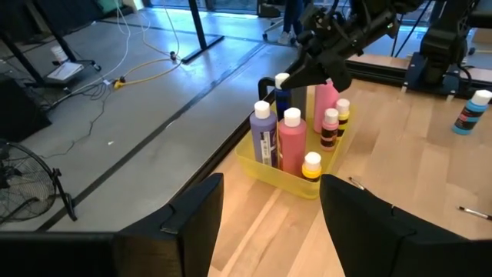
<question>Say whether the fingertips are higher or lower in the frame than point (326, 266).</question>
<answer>The fingertips are higher in the frame.</answer>
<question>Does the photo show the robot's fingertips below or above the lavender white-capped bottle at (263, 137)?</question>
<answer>The robot's fingertips appear below the lavender white-capped bottle at (263, 137) in the photo.</answer>
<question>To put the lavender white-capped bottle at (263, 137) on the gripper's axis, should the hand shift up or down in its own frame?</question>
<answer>In the gripper frame, the vertical direction toward the lavender white-capped bottle at (263, 137) is down.</answer>
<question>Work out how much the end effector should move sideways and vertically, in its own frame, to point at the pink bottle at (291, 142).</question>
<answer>The sideways and vertical offset from the gripper's axis to the pink bottle at (291, 142) is 0.06 meters to the right and 0.09 meters down.</answer>
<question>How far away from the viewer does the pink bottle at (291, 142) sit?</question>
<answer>About 0.43 meters.</answer>
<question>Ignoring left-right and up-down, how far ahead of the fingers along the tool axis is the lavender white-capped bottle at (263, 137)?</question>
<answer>Approx. 0.34 meters.</answer>
